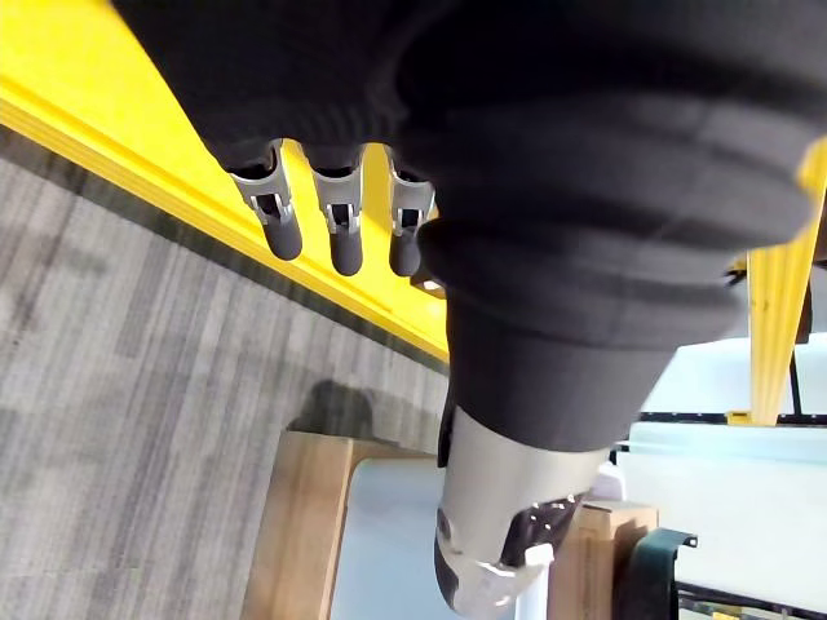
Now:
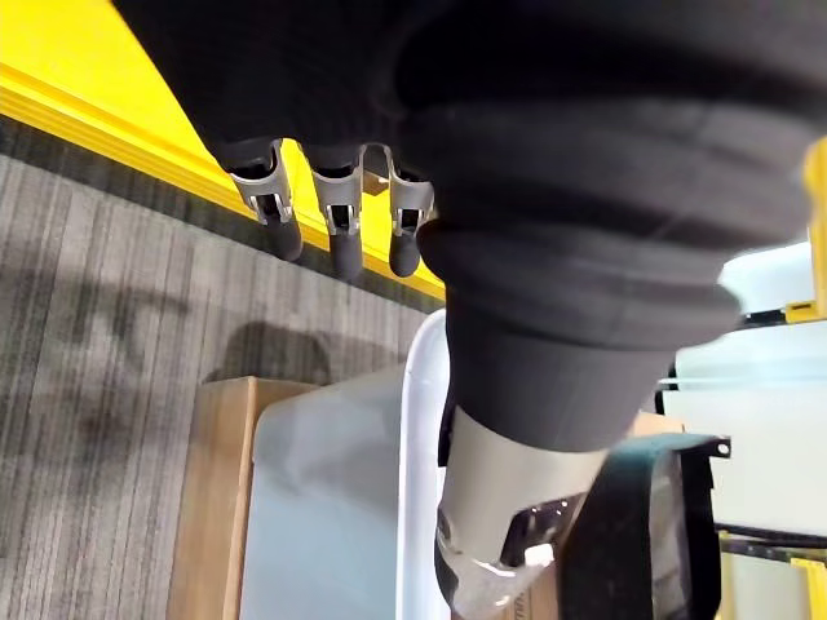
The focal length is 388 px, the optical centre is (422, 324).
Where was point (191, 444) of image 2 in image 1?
[275, 481]
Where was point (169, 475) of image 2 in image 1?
[255, 505]
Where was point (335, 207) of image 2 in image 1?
on the gripper
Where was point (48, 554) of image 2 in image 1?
[166, 567]
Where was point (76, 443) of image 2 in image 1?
[197, 475]
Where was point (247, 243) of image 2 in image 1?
[327, 314]
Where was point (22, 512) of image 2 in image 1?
[154, 530]
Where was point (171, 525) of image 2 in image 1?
[251, 547]
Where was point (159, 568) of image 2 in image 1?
[239, 583]
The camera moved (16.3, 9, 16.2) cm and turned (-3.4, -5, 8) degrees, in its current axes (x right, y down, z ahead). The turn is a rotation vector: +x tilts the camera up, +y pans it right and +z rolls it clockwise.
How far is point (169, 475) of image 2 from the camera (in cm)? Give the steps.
In image 1: (255, 505)
Lens distortion: small
Corrected for the turn = (255, 505) rotated by (3.4, 5, -8) degrees = (321, 491)
Shift in x = 321 - 169 = 152 px
Pixels from centre = 321 - 422 = -101 px
Depth = (focal length · move right - pixels from centre · move ahead) / shift = (388 · 16.3 - (-101) · 16.2) / 152 = (6324.4 - (-1636.2)) / 152 = 7960.6 / 152 = 52.4 cm
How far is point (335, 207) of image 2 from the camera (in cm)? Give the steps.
In image 1: it moves with the camera, so can't triangulate
Depth ≈ 16.4 cm
